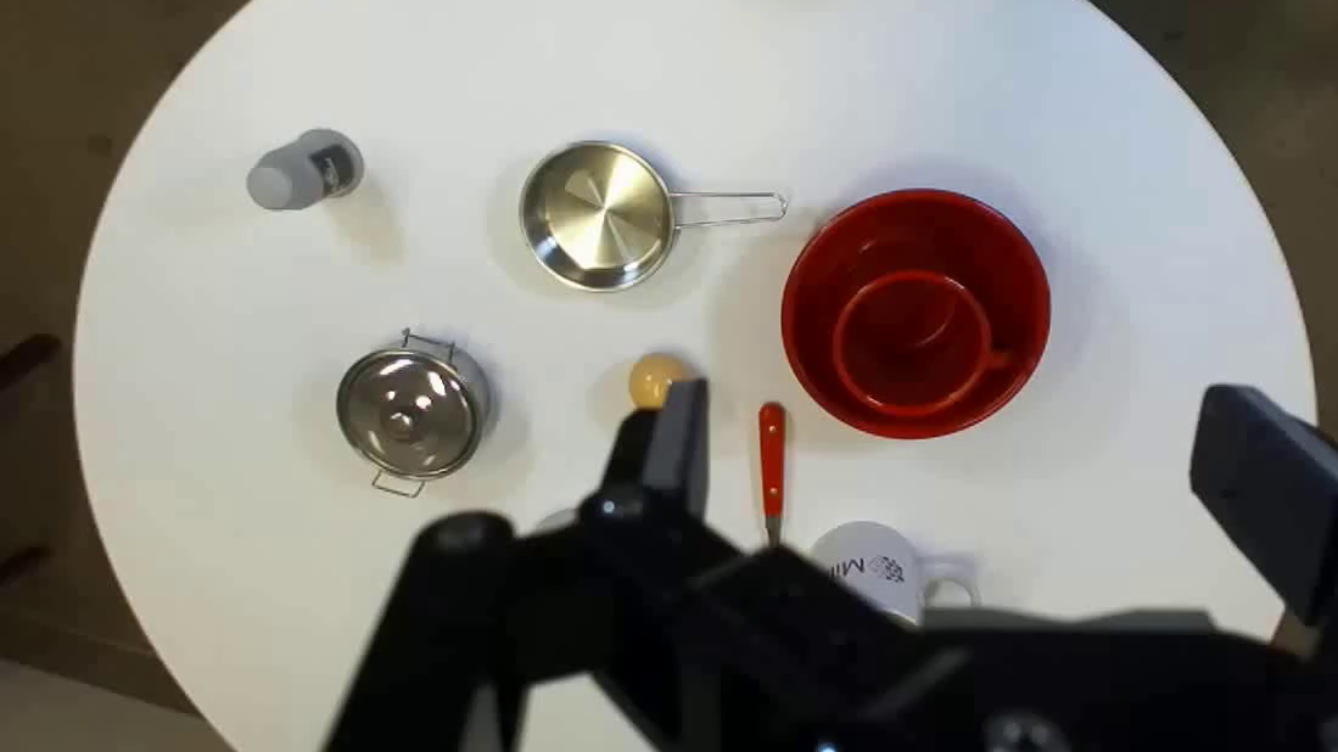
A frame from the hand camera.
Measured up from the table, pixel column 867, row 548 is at 3.5cm.
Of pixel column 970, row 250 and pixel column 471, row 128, pixel column 970, row 250 is higher.
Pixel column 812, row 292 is 4.3cm above the table.
